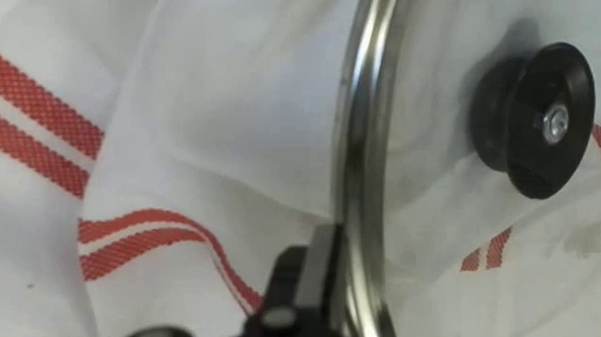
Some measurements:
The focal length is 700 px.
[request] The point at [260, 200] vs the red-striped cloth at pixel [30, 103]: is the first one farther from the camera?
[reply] Yes
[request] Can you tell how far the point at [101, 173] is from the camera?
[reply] 23.3 cm
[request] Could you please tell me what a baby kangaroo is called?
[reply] A joey
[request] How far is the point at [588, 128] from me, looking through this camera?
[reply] 26.8 cm
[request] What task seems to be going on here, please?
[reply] Possibly handling a pot lid
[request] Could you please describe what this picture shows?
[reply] A clear lid with a metal rim and a black knob rests on a white cloth with red stripes, with part of a dark gripper at the bottom edge.
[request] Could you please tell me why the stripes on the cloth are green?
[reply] The stripes on the cloth are actually red, not green.
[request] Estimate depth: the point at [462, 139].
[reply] 26.1 cm
